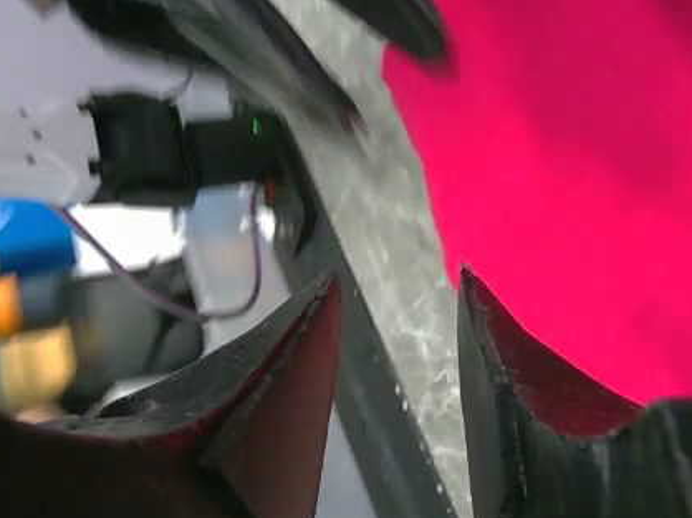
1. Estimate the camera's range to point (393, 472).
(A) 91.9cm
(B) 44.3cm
B
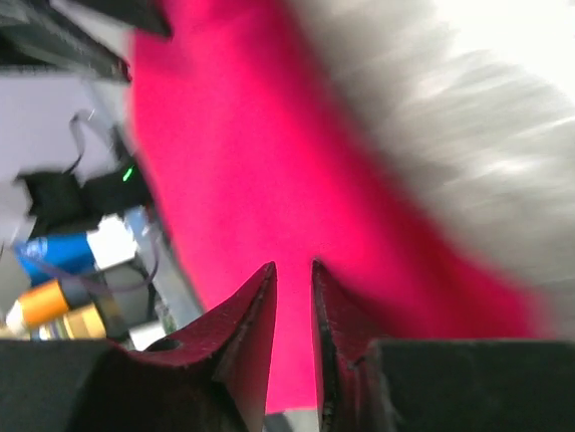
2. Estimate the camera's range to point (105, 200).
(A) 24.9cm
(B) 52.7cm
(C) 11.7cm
B
